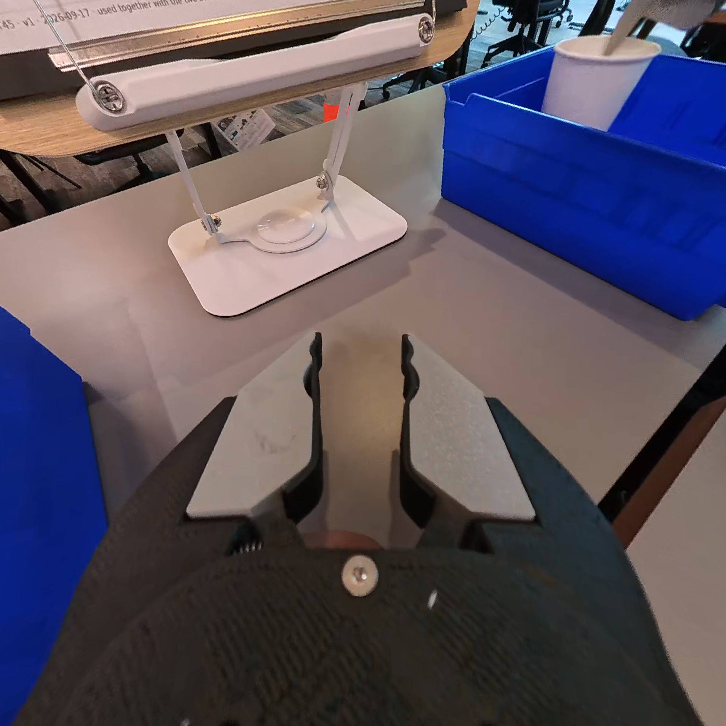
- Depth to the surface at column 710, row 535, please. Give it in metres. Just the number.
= 0.164
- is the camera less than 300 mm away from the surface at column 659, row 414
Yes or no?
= Yes
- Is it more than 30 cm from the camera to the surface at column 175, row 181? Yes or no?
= Yes
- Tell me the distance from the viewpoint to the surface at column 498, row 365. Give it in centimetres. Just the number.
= 23.0
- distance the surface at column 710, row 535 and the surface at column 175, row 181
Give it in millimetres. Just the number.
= 607
